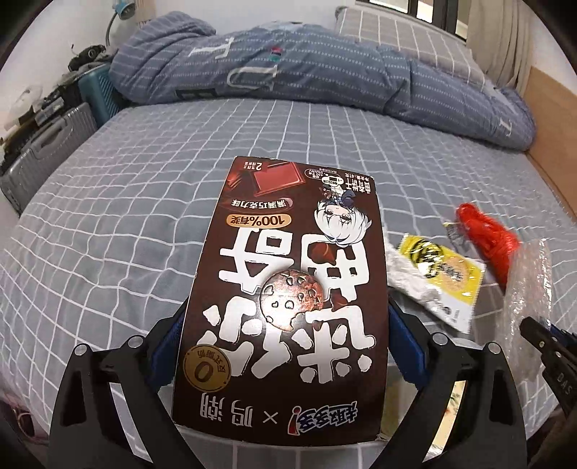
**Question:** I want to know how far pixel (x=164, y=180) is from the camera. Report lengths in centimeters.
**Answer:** approx. 27 centimeters

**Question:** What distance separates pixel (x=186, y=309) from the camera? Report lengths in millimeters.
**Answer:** approx. 78 millimeters

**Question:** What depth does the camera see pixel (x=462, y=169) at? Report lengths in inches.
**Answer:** approx. 14 inches

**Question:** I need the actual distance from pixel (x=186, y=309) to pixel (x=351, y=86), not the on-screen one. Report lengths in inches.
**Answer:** approx. 26 inches

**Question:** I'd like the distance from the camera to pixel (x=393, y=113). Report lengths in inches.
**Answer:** approx. 22 inches

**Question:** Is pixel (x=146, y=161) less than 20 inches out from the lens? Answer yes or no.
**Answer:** yes

